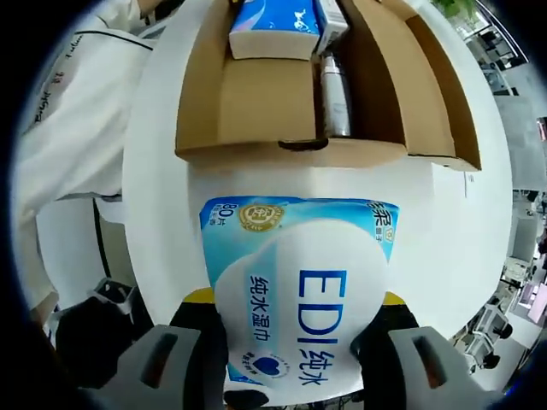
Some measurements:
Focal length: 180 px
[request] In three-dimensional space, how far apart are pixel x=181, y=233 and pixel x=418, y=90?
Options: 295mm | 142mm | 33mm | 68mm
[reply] 295mm
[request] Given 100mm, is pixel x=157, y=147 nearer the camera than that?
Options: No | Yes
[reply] No
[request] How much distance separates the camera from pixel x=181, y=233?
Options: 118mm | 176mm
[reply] 176mm
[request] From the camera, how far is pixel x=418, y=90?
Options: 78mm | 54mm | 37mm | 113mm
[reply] 113mm
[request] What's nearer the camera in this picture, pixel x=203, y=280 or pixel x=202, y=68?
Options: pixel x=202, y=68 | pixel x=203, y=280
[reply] pixel x=202, y=68
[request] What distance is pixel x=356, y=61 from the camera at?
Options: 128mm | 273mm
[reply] 128mm
